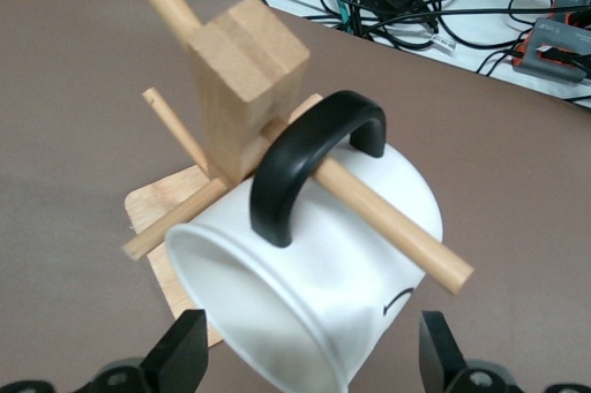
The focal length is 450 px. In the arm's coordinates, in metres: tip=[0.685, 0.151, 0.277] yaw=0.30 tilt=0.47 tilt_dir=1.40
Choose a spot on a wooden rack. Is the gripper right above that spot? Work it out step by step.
Wooden rack: at (239, 66)
Spot straight below the gripper: (312, 341)
Offset right in the picture ≈ -0.031 m
Offset up in the picture ≈ 0.073 m
Picture right, in the arm's axes = (cos(yaw), sin(yaw)) = (cos(0.30), sin(0.30)) = (0.955, 0.296)
Picture up, in the arm's axes = (-sin(yaw), cos(yaw)) = (-0.296, 0.955)
Move = offset right × picture right + offset up × picture up = -0.031 × (0.955, 0.296) + 0.073 × (-0.296, 0.955) = (-0.051, 0.061) m
Goal = tip + move = (0.685, 0.151) + (-0.051, 0.061) = (0.634, 0.212) m
Length of the move = √((-0.051)² + 0.061²) = 0.080 m
Lined up (within 0.02 m)? 0.080 ≥ 0.02, so no
